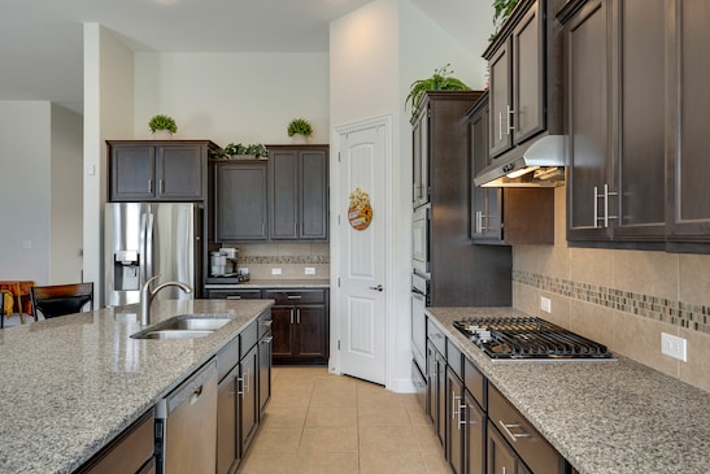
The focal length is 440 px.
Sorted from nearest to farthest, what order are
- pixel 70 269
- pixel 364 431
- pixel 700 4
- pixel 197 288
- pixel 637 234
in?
pixel 700 4, pixel 637 234, pixel 364 431, pixel 197 288, pixel 70 269

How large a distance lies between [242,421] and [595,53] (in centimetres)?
245

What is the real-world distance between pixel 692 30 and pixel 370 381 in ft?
12.2

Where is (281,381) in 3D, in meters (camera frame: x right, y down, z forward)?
(-0.72, 1.40, 4.30)

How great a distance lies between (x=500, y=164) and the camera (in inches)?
80.2

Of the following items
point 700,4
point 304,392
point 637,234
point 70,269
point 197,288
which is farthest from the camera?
point 70,269

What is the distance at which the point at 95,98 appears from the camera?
462 cm

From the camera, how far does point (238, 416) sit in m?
2.45

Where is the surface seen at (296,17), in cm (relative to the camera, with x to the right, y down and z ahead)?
(-60, -226, 455)

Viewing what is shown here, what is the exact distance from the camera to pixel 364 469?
265 centimetres

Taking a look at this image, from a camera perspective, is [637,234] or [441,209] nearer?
[637,234]

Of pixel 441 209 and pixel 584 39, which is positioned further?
pixel 441 209

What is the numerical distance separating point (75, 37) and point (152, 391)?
5.11m

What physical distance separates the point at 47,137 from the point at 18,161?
0.60 metres

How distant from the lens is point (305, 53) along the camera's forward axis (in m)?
5.47

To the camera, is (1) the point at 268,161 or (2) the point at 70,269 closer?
(1) the point at 268,161

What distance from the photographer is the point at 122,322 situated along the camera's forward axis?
8.06 ft

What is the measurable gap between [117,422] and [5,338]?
1371 mm

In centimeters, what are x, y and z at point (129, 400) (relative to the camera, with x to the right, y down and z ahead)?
(-66, 48, 130)

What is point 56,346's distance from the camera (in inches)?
76.3

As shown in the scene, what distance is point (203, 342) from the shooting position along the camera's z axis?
2050 mm

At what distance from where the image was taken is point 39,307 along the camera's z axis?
2932 mm

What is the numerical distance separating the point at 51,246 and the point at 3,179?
1313 mm
